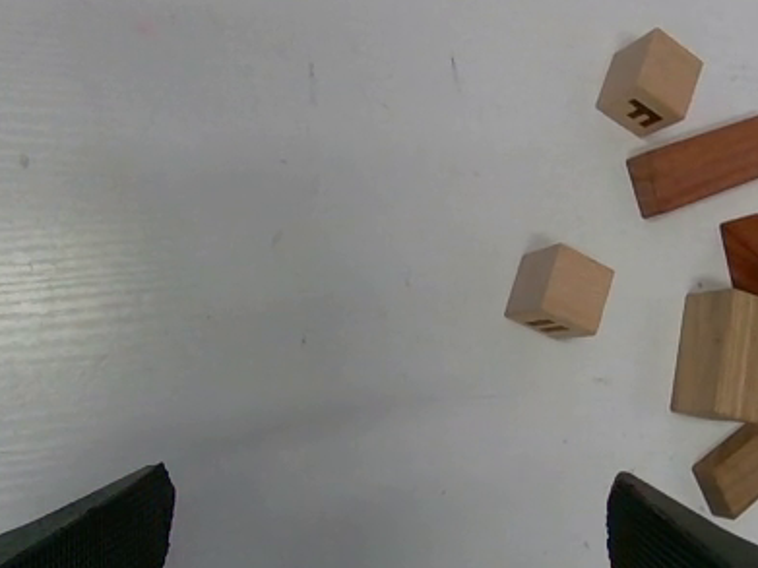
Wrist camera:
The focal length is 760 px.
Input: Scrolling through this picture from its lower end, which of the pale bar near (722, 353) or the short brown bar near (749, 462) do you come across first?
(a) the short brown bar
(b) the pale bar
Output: a
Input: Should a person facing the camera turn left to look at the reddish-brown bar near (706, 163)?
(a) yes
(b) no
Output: a
